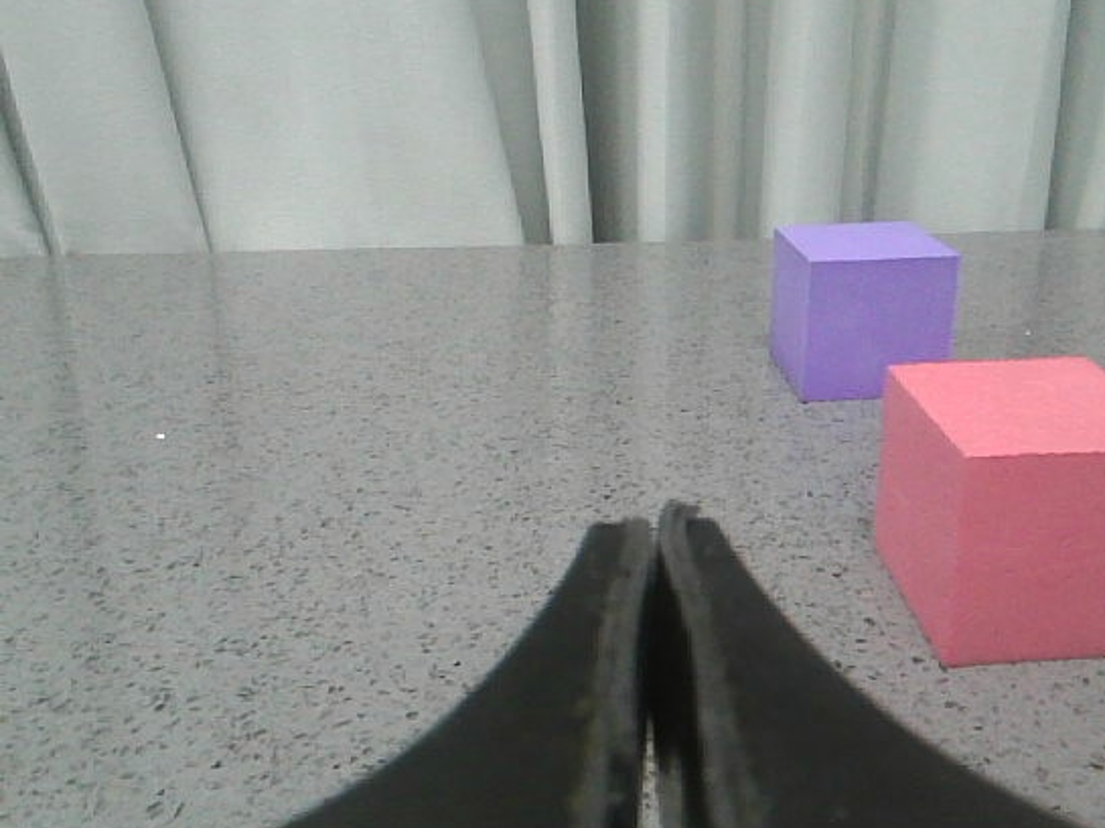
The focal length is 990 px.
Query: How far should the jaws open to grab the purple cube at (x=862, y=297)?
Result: 7.7 cm
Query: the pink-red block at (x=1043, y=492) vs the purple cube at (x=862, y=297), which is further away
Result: the purple cube
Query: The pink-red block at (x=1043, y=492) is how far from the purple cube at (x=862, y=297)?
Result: 16.6 cm
